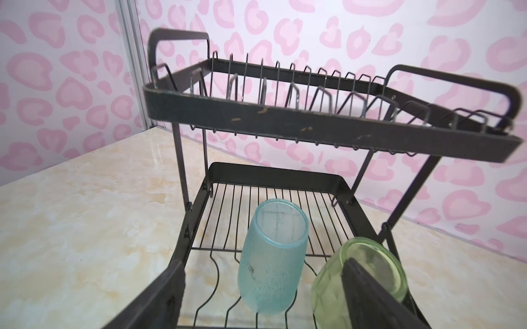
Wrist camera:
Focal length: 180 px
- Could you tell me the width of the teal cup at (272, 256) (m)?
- Approx. 0.067 m
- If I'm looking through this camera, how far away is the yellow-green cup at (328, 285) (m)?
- Approx. 0.207 m
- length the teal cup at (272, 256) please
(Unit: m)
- Approx. 0.130 m
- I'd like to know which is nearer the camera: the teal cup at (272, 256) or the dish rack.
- The dish rack
